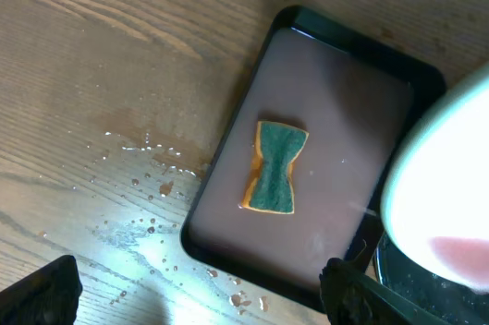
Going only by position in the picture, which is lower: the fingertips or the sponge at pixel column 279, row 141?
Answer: The fingertips.
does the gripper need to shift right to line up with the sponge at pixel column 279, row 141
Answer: yes
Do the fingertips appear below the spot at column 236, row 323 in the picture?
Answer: No.
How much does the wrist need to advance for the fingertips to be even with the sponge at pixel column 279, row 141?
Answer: Roughly 8.5 in.
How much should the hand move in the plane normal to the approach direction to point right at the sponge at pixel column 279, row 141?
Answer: Right by 3.1 in, down by 1.6 in.
